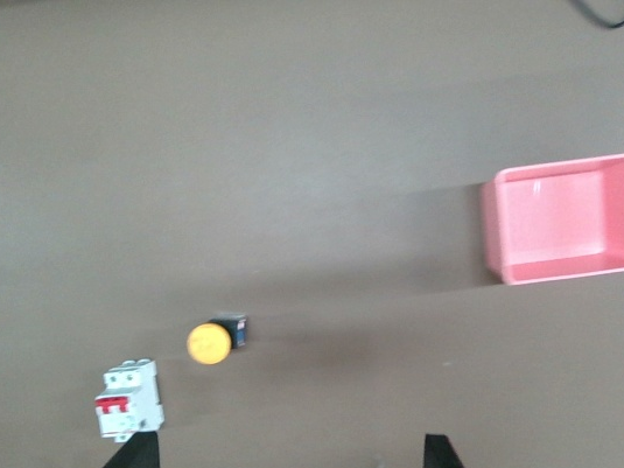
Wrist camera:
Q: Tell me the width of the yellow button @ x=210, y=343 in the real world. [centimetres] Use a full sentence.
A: The yellow button @ x=210, y=343 has a width of 4.1 centimetres.
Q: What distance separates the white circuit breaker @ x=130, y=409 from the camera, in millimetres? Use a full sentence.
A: From the lens, the white circuit breaker @ x=130, y=409 is about 446 millimetres away.
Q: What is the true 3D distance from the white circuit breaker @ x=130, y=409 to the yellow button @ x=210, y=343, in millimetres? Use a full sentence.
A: The white circuit breaker @ x=130, y=409 and the yellow button @ x=210, y=343 sit about 111 millimetres from each other.
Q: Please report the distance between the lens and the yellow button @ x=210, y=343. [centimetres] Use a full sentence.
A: The estimated depth of the yellow button @ x=210, y=343 from the camera is 42.6 centimetres.
